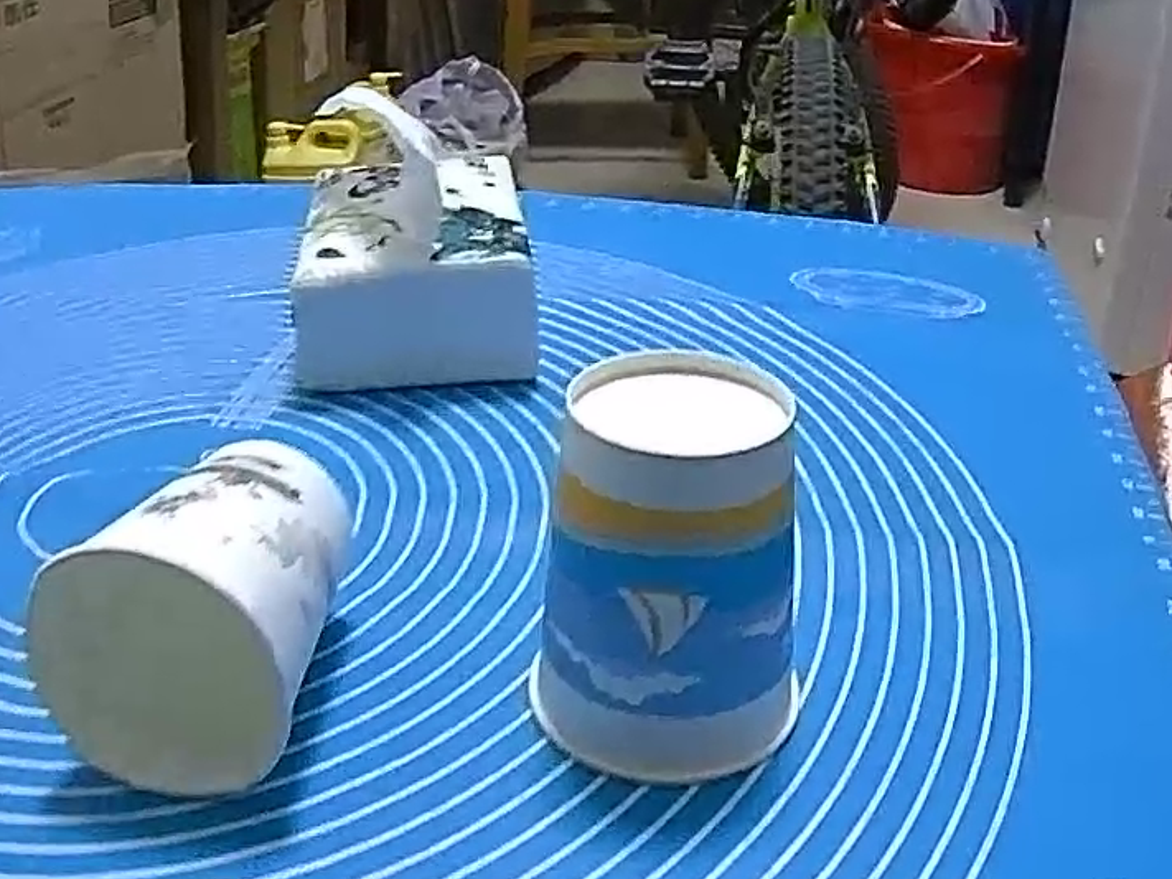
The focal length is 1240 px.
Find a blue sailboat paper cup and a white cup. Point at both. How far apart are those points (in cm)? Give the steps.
Blue sailboat paper cup: at (670, 576), depth ≈ 26.5 cm
White cup: at (188, 617), depth ≈ 24.9 cm
Offset across the image ≈ 10.3 cm
Depth offset = 26.5 - 24.9 = 1.6 cm
Total distance = √(offset across the image² + depth offset²) = √(10.3² + 1.6²) = 10.4 cm
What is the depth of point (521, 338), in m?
0.440
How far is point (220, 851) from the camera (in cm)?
26.3
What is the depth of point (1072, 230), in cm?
171.2
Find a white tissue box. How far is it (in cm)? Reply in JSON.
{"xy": [414, 279], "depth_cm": 41.9}
